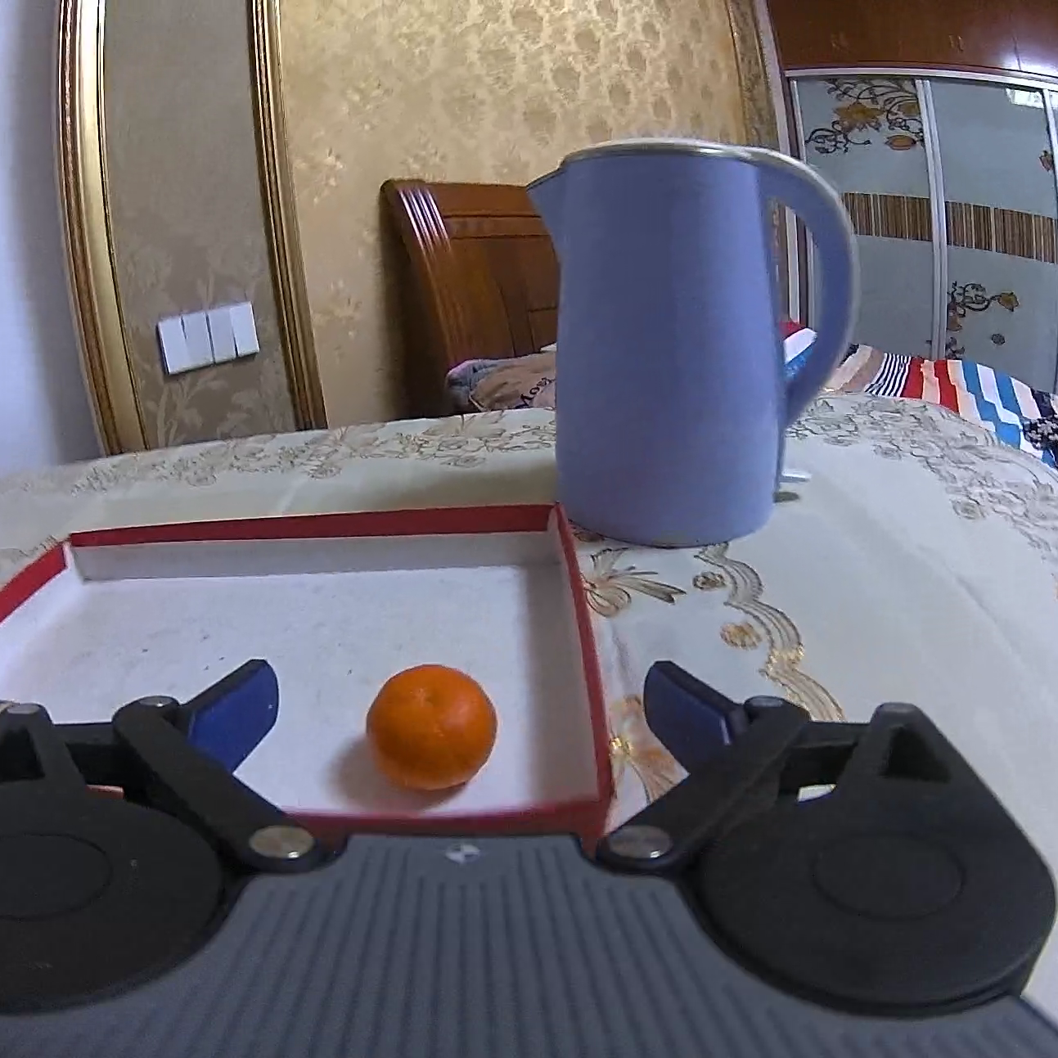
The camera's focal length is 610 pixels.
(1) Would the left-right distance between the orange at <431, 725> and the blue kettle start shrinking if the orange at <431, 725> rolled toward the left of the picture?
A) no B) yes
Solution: A
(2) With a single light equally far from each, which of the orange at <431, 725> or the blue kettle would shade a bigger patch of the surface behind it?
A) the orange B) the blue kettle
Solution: B
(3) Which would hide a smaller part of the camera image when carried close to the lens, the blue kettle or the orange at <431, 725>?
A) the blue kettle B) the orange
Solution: B
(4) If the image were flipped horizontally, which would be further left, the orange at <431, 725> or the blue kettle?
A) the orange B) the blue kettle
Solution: B
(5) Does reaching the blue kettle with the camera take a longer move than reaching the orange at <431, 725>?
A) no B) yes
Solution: B
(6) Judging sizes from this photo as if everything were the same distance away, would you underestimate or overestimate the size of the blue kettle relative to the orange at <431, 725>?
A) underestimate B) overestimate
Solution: A
